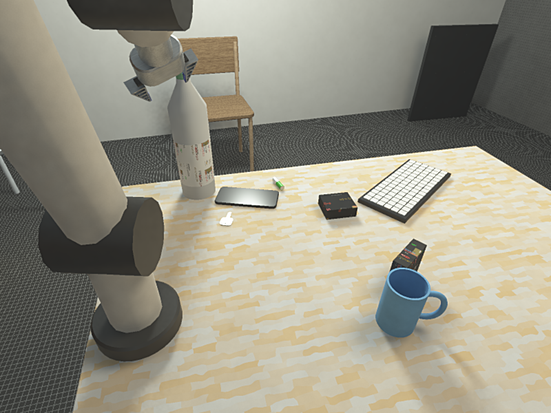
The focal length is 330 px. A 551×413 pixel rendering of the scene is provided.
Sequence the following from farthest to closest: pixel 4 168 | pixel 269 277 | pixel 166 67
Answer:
pixel 4 168
pixel 269 277
pixel 166 67

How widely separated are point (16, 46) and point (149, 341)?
0.413 metres

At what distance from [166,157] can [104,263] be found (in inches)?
92.89

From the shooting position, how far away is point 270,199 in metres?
0.858

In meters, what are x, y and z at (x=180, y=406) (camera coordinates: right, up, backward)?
(-0.132, -0.278, -0.463)

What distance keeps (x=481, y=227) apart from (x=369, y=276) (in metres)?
0.339

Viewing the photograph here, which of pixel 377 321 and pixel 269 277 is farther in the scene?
pixel 269 277

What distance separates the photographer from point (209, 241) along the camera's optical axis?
0.740 metres

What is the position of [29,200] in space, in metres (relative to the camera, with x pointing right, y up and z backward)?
(-1.573, 0.038, -2.139)

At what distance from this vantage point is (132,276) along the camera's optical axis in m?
0.461

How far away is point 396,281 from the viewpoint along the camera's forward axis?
1.854ft

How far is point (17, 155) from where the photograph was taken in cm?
29.9

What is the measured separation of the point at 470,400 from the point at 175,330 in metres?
0.452

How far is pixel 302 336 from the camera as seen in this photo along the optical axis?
55.3 centimetres

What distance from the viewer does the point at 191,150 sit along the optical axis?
0.786m

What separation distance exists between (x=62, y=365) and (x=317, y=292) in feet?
3.880

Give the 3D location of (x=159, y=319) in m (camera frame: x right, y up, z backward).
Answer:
(-0.186, -0.182, -0.535)

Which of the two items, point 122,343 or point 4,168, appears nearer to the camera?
point 122,343

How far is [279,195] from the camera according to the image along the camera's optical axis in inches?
35.09

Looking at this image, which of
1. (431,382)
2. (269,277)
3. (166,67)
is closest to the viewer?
(431,382)

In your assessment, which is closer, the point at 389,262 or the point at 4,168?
the point at 389,262

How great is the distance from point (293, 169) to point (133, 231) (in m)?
0.659

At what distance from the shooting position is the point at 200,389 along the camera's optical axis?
0.482m
